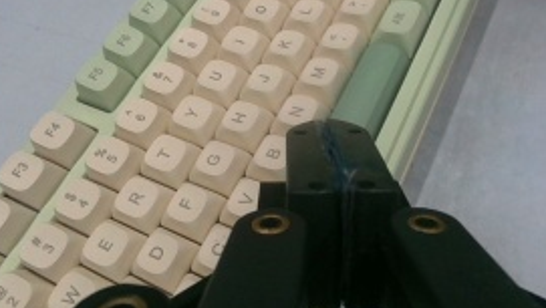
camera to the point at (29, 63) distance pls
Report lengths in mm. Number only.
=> 262
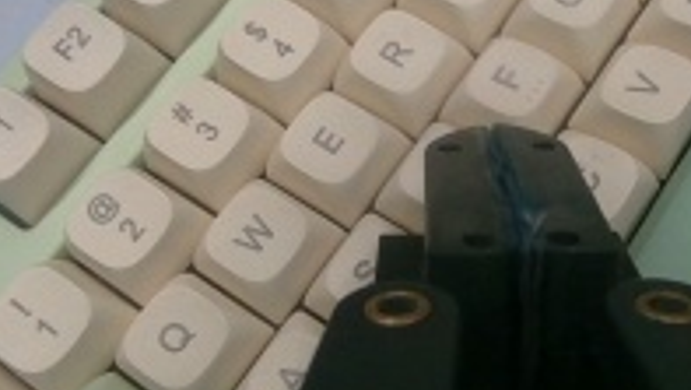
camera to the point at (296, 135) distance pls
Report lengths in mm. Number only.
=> 123
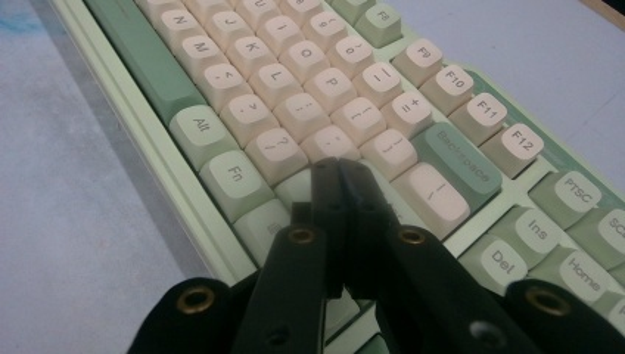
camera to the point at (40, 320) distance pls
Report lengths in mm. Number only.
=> 101
